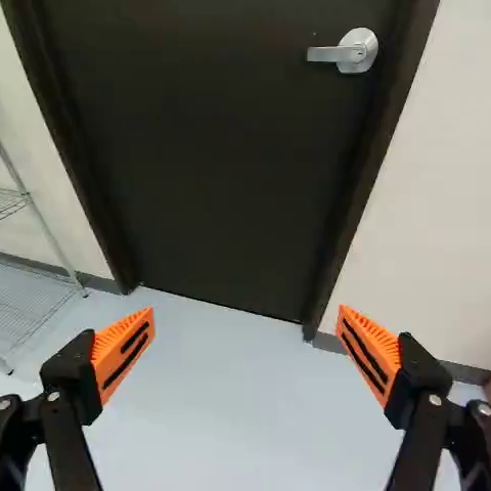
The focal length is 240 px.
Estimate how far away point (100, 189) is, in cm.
92.0
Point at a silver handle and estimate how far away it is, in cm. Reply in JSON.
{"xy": [343, 53], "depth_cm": 48.6}
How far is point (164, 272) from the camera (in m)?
1.167
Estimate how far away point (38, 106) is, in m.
0.750
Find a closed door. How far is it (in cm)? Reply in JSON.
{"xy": [210, 153], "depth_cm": 75.0}
